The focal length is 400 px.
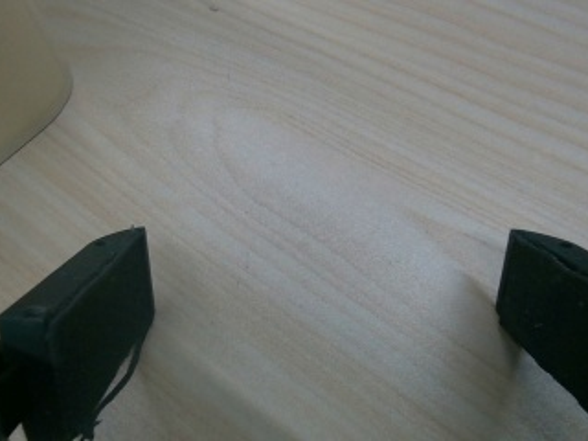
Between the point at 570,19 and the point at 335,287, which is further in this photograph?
the point at 570,19

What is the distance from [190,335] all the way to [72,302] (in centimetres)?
5.9

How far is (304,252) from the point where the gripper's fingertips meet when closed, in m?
0.019

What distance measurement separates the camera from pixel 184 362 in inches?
4.63

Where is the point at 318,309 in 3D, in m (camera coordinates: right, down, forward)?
(0.008, 0.027, 0.123)

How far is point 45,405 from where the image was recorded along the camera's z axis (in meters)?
0.064

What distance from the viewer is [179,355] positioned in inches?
4.67

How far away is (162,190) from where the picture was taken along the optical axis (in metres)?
0.145

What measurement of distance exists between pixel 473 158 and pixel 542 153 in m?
0.023

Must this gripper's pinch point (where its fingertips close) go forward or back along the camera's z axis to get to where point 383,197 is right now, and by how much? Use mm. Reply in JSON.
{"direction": "forward", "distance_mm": 27}

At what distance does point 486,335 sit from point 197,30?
0.171 m

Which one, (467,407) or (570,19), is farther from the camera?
(570,19)

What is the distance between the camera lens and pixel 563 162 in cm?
14.0

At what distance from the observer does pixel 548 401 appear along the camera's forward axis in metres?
0.109

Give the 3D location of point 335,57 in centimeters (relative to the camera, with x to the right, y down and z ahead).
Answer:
(1.8, -7.0, 17.1)

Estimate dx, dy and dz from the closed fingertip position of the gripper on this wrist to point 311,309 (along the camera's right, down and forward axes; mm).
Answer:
(-2, 19, 11)

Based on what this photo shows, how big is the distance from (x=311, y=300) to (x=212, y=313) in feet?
0.102

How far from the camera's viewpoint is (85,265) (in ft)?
0.249

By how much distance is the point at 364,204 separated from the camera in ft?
0.454

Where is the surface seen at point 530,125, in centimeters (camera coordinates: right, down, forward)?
(8.7, -3.5, 14.8)

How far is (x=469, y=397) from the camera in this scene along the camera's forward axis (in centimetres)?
11.1

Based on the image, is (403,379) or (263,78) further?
(263,78)

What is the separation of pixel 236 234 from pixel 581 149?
0.125m

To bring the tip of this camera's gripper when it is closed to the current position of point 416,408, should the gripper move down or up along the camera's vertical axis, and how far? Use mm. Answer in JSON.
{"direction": "down", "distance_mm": 44}
